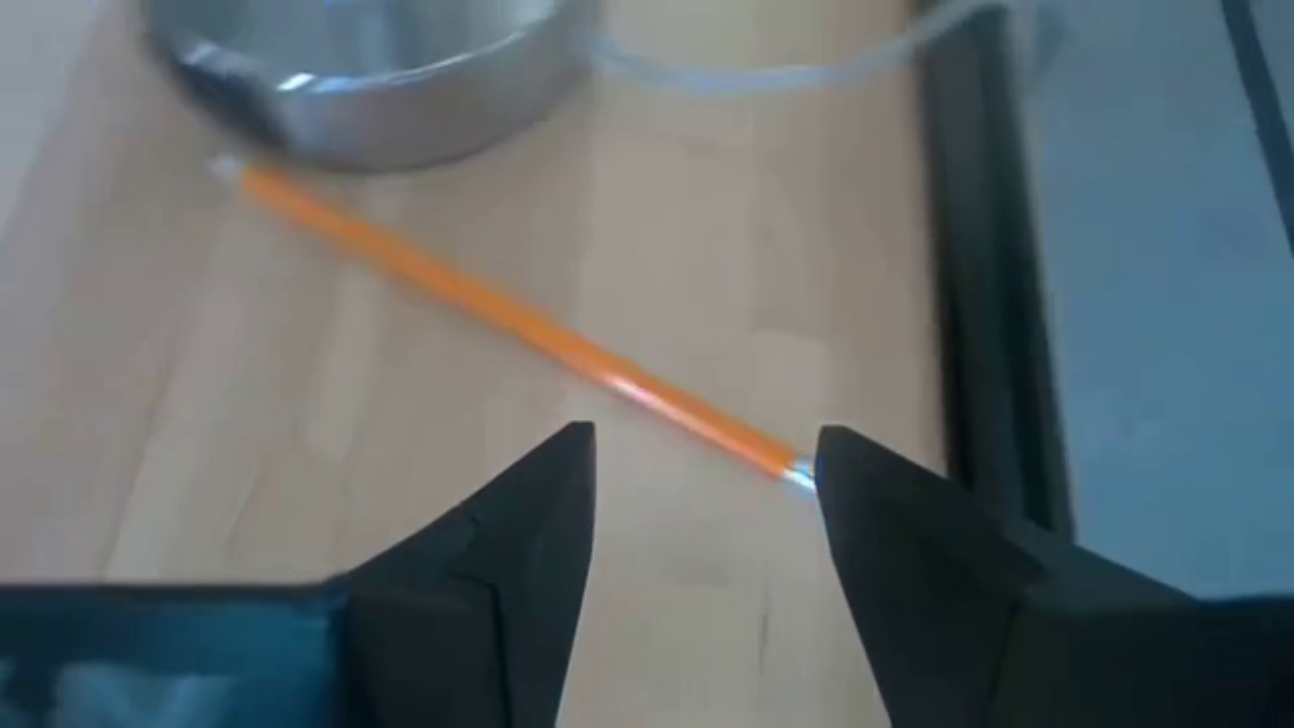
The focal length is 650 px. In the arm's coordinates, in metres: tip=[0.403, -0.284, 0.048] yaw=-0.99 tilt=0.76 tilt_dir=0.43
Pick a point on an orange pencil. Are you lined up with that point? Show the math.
Orange pencil: pixel (516, 328)
Going straight down, the gripper lands at: (661, 522)
Gap right in the picture ≈ -0.037 m
Gap up in the picture ≈ 0.047 m
Picture right, in the arm's axes = (cos(yaw), sin(yaw)) = (cos(-0.99), sin(-0.99)) = (0.549, -0.836)
Picture up, in the arm's axes = (-sin(yaw), cos(yaw)) = (0.836, 0.549)
Move = gap right × picture right + gap up × picture up = -0.037 × (0.549, -0.836) + 0.047 × (0.836, 0.549) = (0.019, 0.057) m
Target = tip + move = (0.403, -0.284) + (0.019, 0.057) = (0.422, -0.227) m
Length of the move = √(0.019² + 0.057²) = 0.060 m
Lined up (within 0.02 m)? 0.060 ≥ 0.02, so no
